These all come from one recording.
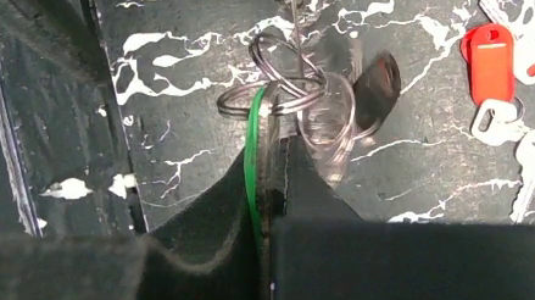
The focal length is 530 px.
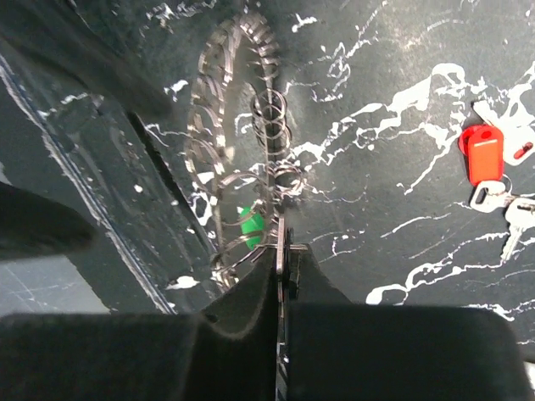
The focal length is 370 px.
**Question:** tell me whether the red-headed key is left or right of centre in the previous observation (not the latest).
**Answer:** Right.

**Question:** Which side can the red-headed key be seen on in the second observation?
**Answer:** Right.

